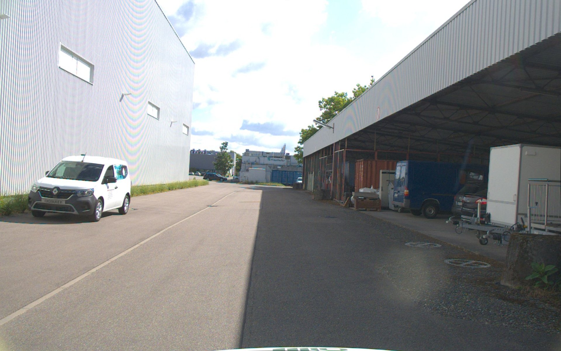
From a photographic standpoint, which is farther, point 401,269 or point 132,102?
point 132,102

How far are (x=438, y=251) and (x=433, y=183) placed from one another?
9.73 meters

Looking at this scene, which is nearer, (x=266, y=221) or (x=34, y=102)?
(x=266, y=221)

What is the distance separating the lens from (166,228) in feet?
44.1

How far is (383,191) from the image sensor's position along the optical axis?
79.5 feet

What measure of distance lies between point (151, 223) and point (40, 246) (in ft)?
16.6

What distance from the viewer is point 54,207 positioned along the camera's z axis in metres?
12.7

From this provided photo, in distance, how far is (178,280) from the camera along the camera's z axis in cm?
711

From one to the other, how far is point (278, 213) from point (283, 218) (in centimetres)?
195

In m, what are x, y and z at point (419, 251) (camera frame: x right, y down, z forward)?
(2.92, 1.64, 10.26)

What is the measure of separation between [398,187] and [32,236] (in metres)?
14.7

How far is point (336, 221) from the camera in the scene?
1664 cm

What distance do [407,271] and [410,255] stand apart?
79.2 inches

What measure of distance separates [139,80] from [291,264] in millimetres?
29529

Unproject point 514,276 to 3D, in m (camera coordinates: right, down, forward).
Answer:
(3.34, 1.44, 6.85)

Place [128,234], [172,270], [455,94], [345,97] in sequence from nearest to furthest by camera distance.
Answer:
1. [172,270]
2. [128,234]
3. [455,94]
4. [345,97]

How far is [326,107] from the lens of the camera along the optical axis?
231 feet

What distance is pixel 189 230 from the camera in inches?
520

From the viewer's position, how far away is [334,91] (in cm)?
7013

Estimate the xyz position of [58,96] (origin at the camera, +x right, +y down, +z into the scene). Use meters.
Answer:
(-10.27, -3.30, 21.42)

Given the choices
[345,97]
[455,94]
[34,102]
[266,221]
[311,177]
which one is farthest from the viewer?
[345,97]

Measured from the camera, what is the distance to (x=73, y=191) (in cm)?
1286
